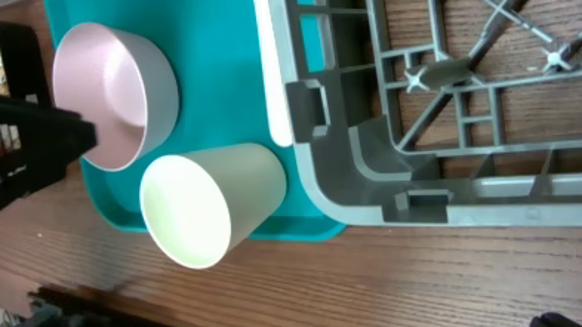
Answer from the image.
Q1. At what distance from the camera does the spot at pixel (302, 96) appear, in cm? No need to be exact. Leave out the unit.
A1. 23

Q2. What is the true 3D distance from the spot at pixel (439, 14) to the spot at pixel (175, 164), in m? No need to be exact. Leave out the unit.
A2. 0.18

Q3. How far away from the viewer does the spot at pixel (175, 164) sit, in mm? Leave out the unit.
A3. 301

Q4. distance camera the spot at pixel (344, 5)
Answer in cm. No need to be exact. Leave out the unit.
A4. 27

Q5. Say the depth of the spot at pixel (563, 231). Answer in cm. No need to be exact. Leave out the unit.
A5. 27

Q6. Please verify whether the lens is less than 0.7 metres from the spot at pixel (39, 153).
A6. Yes.

